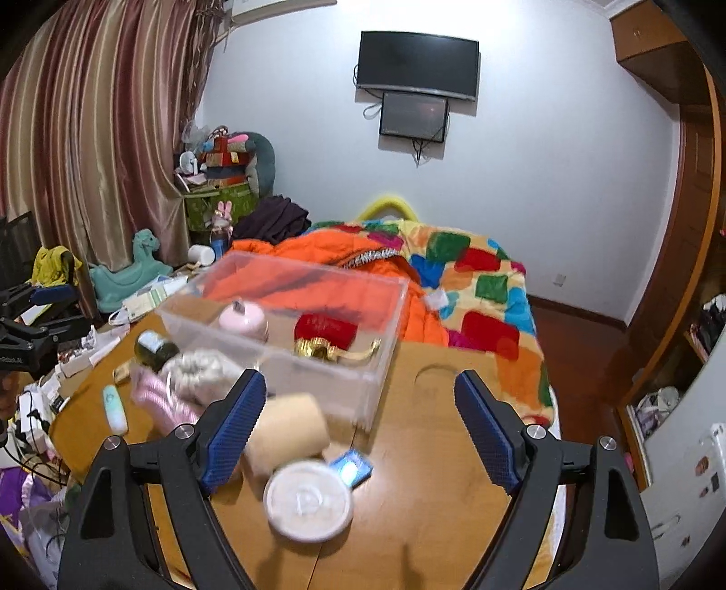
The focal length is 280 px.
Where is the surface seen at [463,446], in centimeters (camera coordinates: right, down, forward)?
(10.4, 14.3, 23.6)

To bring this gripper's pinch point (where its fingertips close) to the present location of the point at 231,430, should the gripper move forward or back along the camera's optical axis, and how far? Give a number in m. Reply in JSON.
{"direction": "back", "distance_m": 0.053}

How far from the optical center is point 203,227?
1.719 meters

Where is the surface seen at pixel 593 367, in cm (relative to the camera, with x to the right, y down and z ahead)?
(149.1, 42.0, 126.8)

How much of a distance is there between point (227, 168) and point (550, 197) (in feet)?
7.091

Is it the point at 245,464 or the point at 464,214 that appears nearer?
the point at 245,464

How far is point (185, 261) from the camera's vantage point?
5.962 feet

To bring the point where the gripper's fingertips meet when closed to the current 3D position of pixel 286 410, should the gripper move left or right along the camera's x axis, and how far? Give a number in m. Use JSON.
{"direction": "left", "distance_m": 0.055}

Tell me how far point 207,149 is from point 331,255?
173.7cm

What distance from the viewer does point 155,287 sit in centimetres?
82.9

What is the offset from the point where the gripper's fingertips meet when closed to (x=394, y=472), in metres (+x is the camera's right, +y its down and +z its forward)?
(0.032, 0.115, 0.085)

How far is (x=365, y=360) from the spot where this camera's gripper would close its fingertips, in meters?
0.195

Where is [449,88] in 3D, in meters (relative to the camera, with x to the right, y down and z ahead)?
(0.544, -1.256, 1.240)

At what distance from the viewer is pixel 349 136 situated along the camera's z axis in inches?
63.93

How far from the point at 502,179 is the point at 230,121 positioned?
6.698 feet

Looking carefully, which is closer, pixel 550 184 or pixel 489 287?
pixel 489 287

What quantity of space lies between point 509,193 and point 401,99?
89.4 centimetres

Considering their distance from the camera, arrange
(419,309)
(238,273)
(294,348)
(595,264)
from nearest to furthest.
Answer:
(294,348) < (238,273) < (419,309) < (595,264)

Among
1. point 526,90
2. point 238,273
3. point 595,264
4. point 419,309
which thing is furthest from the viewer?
point 595,264

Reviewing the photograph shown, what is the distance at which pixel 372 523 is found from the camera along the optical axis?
172 millimetres

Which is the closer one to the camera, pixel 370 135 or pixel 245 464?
pixel 245 464

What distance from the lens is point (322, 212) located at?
194.8cm

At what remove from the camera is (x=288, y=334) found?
352 mm

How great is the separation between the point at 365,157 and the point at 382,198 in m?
0.306

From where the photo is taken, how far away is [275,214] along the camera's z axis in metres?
1.121

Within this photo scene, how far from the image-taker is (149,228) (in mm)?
1553

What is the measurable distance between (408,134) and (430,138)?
0.136 metres
